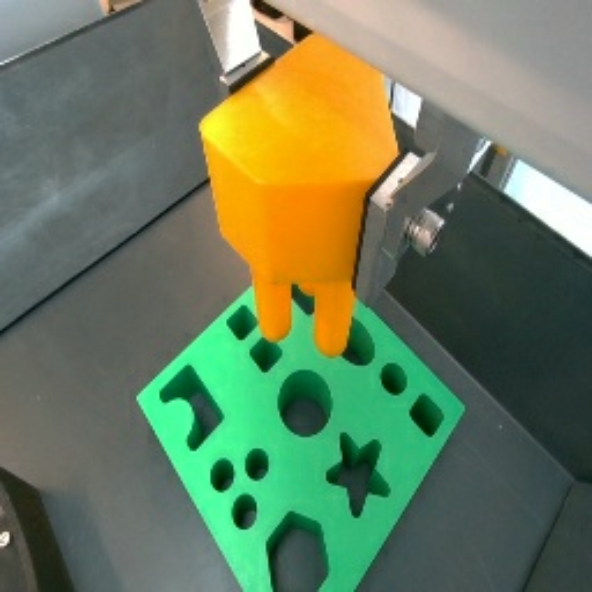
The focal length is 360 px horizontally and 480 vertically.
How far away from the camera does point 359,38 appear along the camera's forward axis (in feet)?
0.251

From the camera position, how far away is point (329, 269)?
141 millimetres

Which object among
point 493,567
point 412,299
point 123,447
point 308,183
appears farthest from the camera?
point 412,299

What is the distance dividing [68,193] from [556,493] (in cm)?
61.9

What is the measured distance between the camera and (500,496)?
1.180ft

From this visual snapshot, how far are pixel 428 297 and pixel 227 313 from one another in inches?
9.17

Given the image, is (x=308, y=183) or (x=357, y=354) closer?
(x=308, y=183)

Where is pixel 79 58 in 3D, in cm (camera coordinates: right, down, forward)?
(-24.9, -21.1, 42.4)

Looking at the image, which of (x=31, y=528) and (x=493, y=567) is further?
(x=493, y=567)

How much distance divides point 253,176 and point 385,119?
2.04 inches

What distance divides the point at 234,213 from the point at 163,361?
325mm

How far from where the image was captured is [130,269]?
19.20 inches

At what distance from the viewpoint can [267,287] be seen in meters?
0.176

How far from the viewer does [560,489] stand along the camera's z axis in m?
0.363

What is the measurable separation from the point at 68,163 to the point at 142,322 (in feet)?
0.598

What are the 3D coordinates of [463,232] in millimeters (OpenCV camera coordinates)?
(173, -47, 356)

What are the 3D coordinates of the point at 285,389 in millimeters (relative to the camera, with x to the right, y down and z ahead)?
(-4, 73, 375)

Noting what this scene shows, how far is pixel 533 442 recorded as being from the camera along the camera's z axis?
383mm

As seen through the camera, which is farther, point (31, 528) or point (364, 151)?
point (31, 528)

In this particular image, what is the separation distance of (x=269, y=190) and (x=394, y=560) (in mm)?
321

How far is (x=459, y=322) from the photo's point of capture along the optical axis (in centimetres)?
40.3

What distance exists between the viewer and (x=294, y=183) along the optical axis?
11.5cm

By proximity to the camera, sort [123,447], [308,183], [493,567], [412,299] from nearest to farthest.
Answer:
[308,183], [493,567], [123,447], [412,299]
